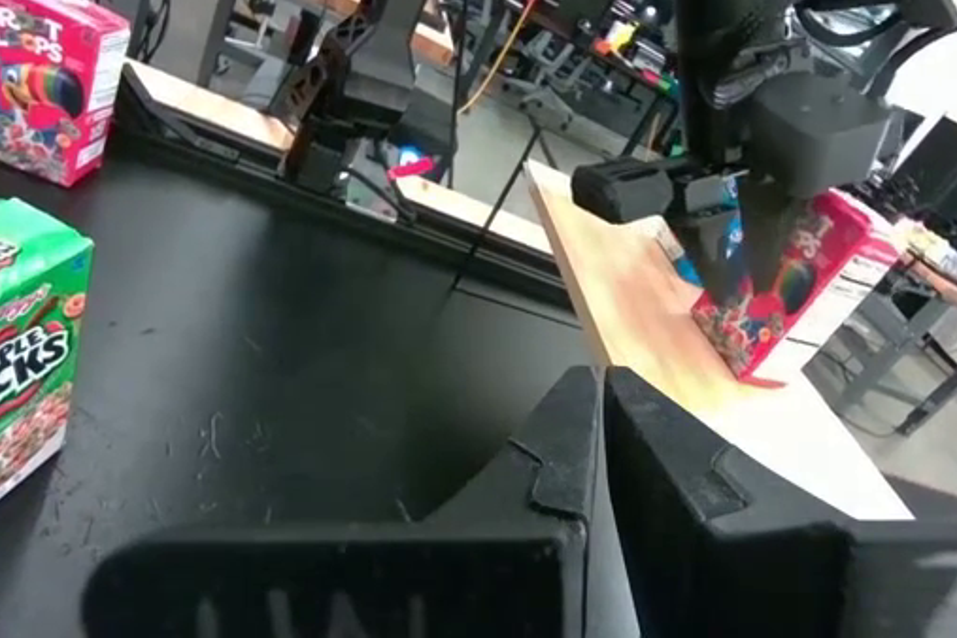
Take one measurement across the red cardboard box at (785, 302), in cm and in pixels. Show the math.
Real size ~ 12.5 cm
Opposite edges: (723, 355), (883, 220)
Apparent size = sqrt((883 - 723)**2 + (355 - 220)**2) = 209 px
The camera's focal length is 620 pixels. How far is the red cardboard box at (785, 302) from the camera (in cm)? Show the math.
Distance from the camera = focal length * real size / apparent size = 620 * 12.5 / 209 = 37.1 cm
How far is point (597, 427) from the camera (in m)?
0.085
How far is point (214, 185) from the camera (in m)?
0.535
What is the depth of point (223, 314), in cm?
41.9
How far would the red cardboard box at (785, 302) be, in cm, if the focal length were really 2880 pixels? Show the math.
Distance from the camera = focal length * real size / apparent size = 2880 * 12.5 / 209 = 172.2 cm
